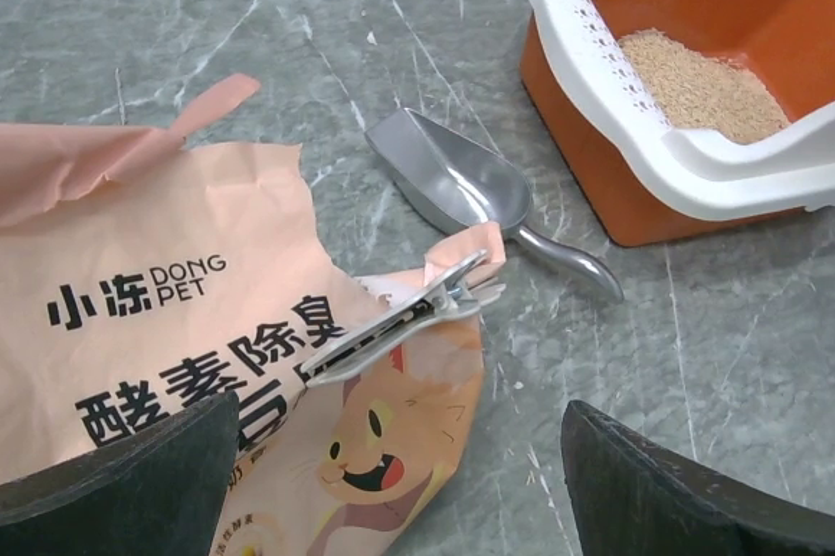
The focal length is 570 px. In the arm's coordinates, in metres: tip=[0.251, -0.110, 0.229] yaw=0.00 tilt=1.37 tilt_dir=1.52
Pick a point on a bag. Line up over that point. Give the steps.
Bag: pixel (146, 277)
Where the gripper would land: (342, 503)
Offset right in the picture ≈ -0.083 m
Offset up in the picture ≈ 0.054 m
Picture right, in the arm's axes = (cos(yaw), sin(yaw)) = (cos(0.00), sin(0.00)) = (1.000, 0.000)
Picture up, in the arm's axes = (-sin(yaw), cos(yaw)) = (0.000, 1.000)
Move = offset right × picture right + offset up × picture up = -0.083 × (1.000, 0.000) + 0.054 × (0.000, 1.000) = (-0.083, 0.054) m
Goal = tip + move = (0.251, -0.110) + (-0.083, 0.054) = (0.168, -0.056) m
Distance to move = √((-0.083)² + 0.054²) = 0.099 m
Lined up before moving (within 0.02 m)? 0.099 ≥ 0.02, so no
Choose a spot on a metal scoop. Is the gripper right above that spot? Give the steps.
Metal scoop: pixel (459, 186)
Where the gripper would land: (342, 503)
Offset right in the picture ≈ 0.081 m
Offset up in the picture ≈ 0.268 m
Picture right, in the arm's axes = (cos(yaw), sin(yaw)) = (cos(0.00), sin(0.00)) = (1.000, 0.000)
Picture up, in the arm's axes = (-sin(yaw), cos(yaw)) = (0.000, 1.000)
Move = offset right × picture right + offset up × picture up = 0.081 × (1.000, 0.000) + 0.268 × (0.000, 1.000) = (0.081, 0.268) m
Goal = tip + move = (0.251, -0.110) + (0.081, 0.268) = (0.332, 0.158) m
Distance to move = √(0.081² + 0.268²) = 0.280 m
Lined up (within 0.02 m)? 0.280 ≥ 0.02, so no
